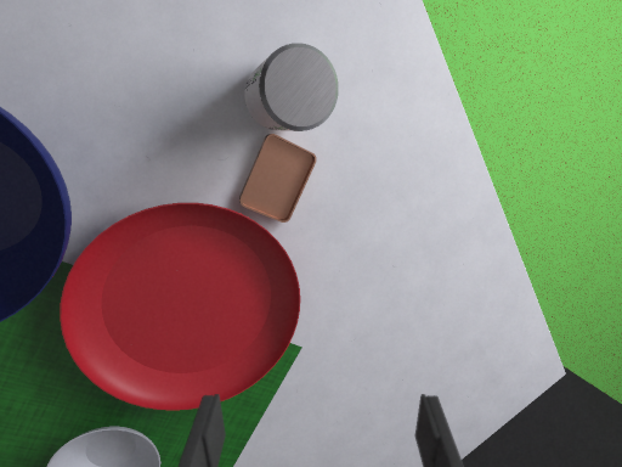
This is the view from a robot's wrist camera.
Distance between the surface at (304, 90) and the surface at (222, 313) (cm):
29.4 centimetres
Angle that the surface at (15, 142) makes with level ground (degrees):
46 degrees
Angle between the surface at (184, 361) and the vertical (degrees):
90 degrees
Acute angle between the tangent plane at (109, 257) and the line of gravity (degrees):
66 degrees
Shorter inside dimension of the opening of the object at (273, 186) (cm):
6.3 centimetres
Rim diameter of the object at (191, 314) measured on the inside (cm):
26.4 centimetres
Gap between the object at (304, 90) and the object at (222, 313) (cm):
10.1 centimetres
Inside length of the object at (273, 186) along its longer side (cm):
8.9 centimetres
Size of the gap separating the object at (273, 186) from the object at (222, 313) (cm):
1.4 centimetres
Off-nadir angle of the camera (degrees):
23 degrees
